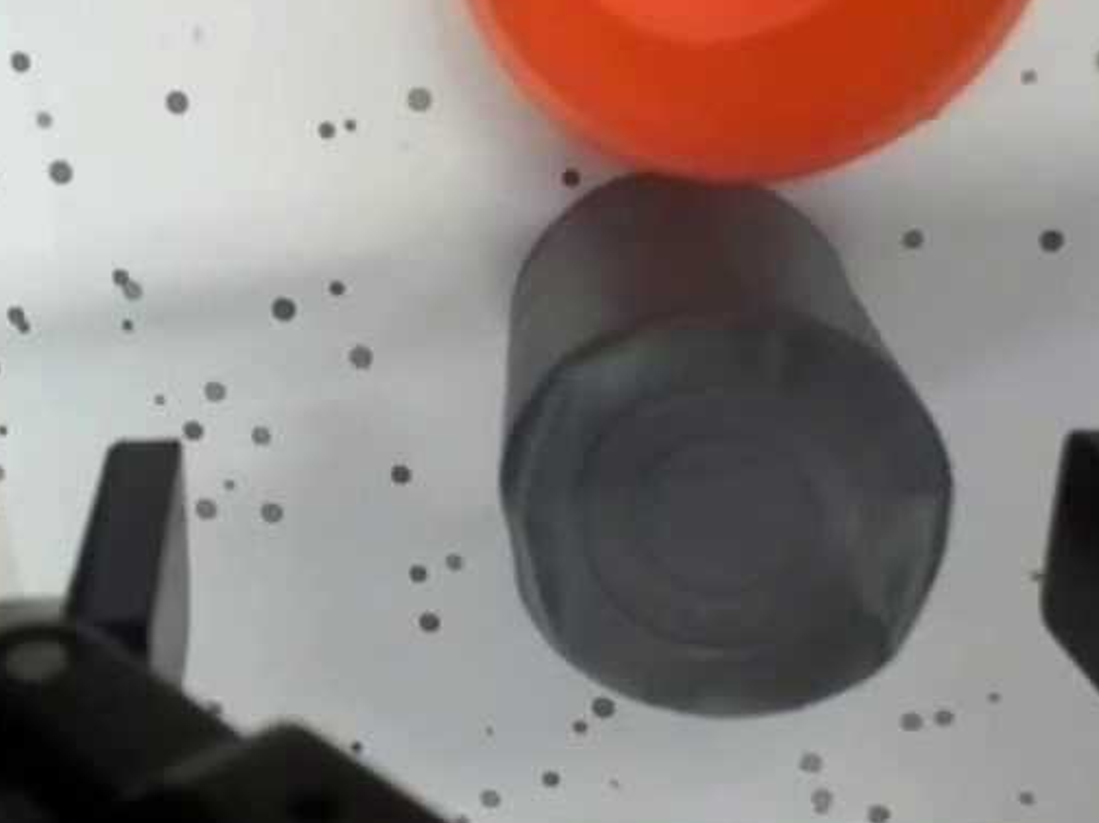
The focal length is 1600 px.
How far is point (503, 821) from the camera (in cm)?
23.7
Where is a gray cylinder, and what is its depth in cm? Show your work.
Location: (719, 439)
Edge pixels: (506, 434), (946, 463)
Size in pixels = sqrt((946 - 506)**2 + (463 - 434)**2) = 441 px
Real size ~ 4.0 cm
Depth = focal length * real size / size in pixels = 1600 * 4.0 / 441 = 14.5 cm
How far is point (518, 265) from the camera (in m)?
0.211
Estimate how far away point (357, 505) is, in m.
0.225
